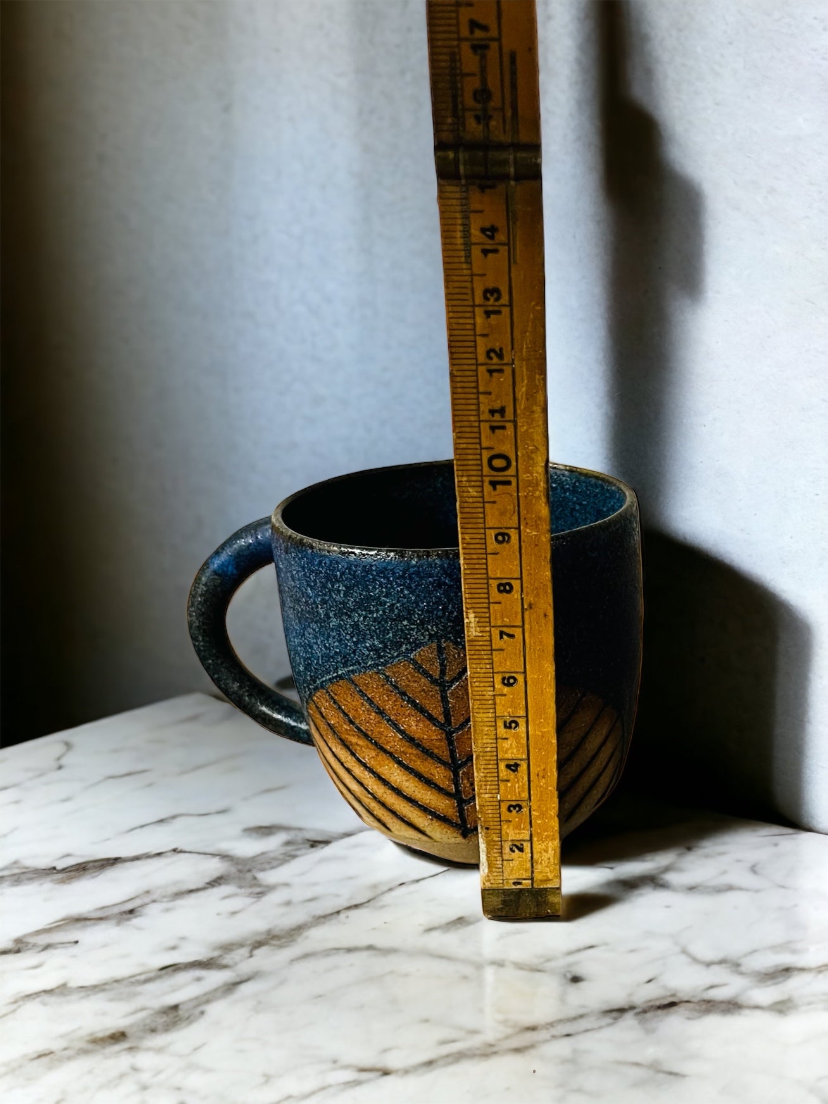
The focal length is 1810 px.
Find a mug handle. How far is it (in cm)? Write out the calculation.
Location: (218, 639)
Endpoints: (219, 544), (268, 730)
Apparent size = sqrt((268 - 219)**2 + (730 - 544)**2) = 192 px
True size ~ 4.8 cm
Depth = focal length * true size / apparent size = 1810 * 4.8 / 192 = 45.2 cm
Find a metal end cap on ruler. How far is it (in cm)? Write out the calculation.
Location: (522, 903)
Endpoints: (482, 904), (562, 902)
Apparent size = sqrt((562 - 482)**2 + (904 - 902)**2) = 80 px
True size ~ 1.8 cm
Depth = focal length * true size / apparent size = 1810 * 1.8 / 80 = 40.7 cm
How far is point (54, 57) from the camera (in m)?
0.582
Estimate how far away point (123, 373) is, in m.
0.596
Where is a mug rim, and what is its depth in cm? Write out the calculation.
Location: (446, 550)
Endpoints: (271, 526), (635, 497)
Apparent size = sqrt((635 - 271)**2 + (526 - 497)**2) = 365 px
True size ~ 8.2 cm
Depth = focal length * true size / apparent size = 1810 * 8.2 / 365 = 40.7 cm
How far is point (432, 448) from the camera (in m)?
0.519
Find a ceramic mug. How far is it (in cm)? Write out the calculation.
Location: (418, 642)
Endpoints: (189, 613), (639, 666)
Apparent size = sqrt((639 - 189)**2 + (666 - 613)**2) = 453 px
True size ~ 10.4 cm
Depth = focal length * true size / apparent size = 1810 * 10.4 / 453 = 41.6 cm
